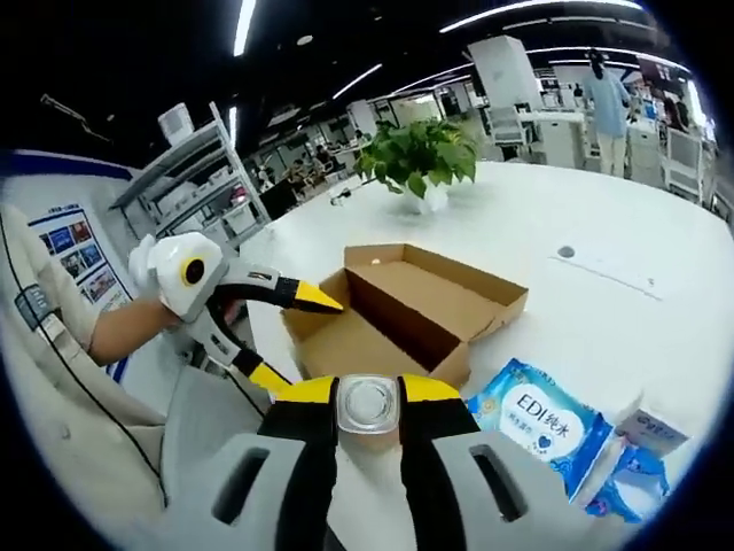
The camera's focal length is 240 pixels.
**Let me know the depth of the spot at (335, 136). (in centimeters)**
Looks like 588.9 cm.

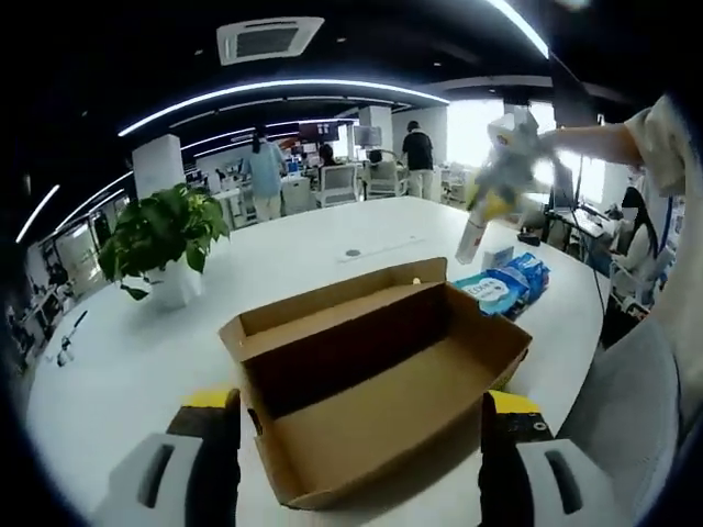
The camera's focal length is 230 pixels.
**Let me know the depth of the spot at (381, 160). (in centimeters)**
Looks like 293.5 cm.

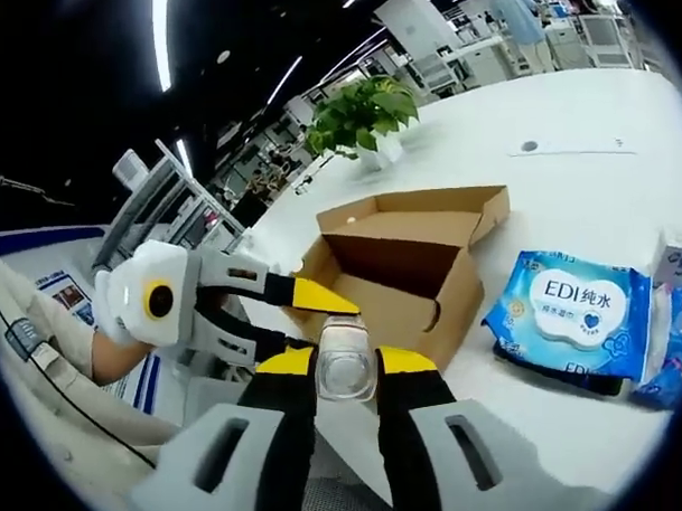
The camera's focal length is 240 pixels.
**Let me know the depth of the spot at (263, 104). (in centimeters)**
Looks like 507.0 cm.

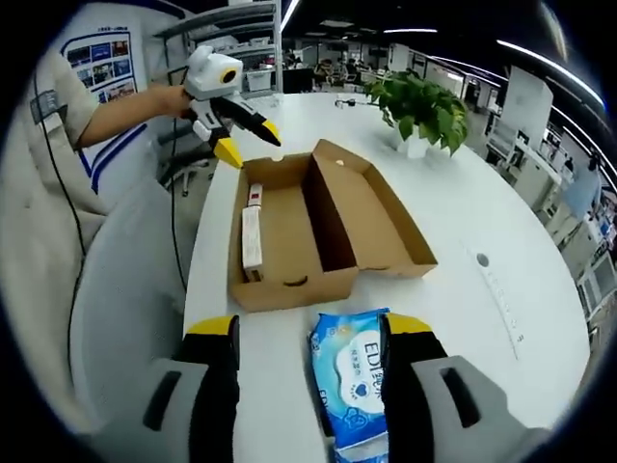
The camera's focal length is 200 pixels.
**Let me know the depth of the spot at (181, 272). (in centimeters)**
Looks like 32.9 cm.

